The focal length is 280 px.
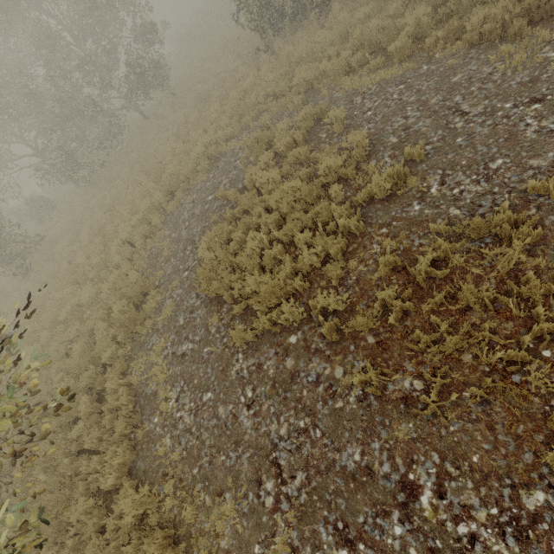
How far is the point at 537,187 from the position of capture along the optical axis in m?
4.30

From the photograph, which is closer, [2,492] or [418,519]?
[418,519]

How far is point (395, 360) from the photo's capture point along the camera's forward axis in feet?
13.8

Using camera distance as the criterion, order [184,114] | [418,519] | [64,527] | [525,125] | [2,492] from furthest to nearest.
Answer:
[184,114] > [2,492] > [64,527] > [525,125] > [418,519]

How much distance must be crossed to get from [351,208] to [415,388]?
13.0 feet

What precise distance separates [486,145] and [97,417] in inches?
406

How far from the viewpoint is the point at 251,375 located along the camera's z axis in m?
5.42

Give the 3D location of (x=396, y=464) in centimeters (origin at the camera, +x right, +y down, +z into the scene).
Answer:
(154, 242, 358)

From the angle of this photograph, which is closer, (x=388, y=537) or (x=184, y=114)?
(x=388, y=537)

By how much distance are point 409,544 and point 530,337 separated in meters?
2.83

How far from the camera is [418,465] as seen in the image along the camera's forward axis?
3.46 m

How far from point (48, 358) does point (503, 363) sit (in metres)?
13.4

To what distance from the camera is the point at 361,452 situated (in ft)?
12.6

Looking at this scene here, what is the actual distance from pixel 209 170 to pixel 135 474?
10385mm

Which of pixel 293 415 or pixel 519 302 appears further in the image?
pixel 293 415

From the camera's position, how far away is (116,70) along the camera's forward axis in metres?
17.7

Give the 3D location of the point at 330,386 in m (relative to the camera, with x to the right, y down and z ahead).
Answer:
(0.87, 1.79, 4.52)

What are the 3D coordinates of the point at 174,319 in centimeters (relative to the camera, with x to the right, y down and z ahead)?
(-283, 118, 764)

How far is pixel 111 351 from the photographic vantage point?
8.04m

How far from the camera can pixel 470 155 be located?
5.37 meters

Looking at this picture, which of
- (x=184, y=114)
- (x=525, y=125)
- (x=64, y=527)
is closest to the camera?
(x=525, y=125)

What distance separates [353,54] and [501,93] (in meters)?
6.52

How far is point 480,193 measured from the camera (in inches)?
191
